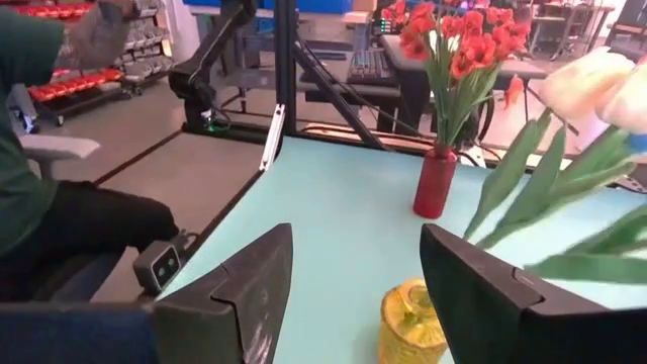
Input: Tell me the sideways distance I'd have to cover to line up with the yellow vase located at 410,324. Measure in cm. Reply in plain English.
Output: Something like 6.7 cm right.
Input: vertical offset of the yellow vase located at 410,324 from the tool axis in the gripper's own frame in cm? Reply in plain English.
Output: The yellow vase located at 410,324 is 17.6 cm down.
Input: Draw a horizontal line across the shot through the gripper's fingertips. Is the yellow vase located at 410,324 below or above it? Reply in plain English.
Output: In the shot, the yellow vase located at 410,324 is below the gripper's fingertips.
